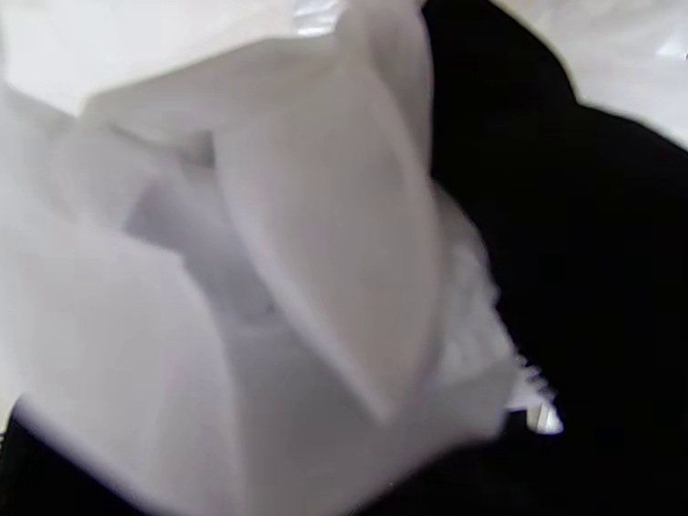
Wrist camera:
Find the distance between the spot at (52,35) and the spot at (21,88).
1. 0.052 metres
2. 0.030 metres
1. 0.052 metres
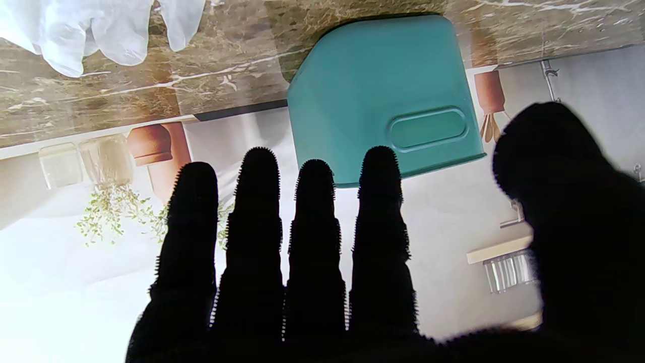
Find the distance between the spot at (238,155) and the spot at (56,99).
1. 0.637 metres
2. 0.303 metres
2. 0.303 metres
